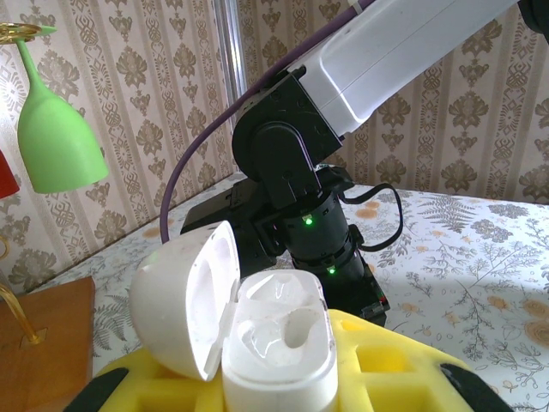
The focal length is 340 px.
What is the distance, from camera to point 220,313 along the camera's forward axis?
66mm

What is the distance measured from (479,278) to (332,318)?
1.468 ft

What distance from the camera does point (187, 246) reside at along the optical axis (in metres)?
0.07

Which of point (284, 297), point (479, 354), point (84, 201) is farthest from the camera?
point (84, 201)

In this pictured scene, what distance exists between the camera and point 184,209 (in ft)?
2.39

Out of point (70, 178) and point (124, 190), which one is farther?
point (124, 190)

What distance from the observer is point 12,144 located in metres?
0.48

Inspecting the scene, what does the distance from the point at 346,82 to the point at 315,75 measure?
2.2 centimetres

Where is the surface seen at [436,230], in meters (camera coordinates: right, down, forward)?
(0.266, 0.040, 0.558)

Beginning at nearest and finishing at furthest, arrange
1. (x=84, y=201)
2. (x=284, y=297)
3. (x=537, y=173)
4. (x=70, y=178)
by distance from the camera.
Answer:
(x=284, y=297)
(x=70, y=178)
(x=84, y=201)
(x=537, y=173)

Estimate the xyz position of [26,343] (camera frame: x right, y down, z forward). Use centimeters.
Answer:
(-29.2, 15.9, 38.5)

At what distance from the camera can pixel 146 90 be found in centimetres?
66.1

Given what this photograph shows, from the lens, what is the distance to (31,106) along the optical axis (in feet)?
1.17

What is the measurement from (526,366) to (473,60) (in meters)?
0.53

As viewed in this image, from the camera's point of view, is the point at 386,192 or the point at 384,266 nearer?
the point at 384,266

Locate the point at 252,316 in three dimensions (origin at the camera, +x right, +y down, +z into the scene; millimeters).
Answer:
(-5, 23, 69)

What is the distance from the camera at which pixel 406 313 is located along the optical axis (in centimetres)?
39.6

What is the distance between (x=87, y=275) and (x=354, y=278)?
44.4 centimetres

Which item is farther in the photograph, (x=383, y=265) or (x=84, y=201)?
(x=84, y=201)

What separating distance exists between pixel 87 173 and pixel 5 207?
196 millimetres

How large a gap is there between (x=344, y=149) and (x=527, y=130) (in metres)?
0.36

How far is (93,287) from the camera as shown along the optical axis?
490mm

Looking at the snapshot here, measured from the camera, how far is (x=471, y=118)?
0.65m
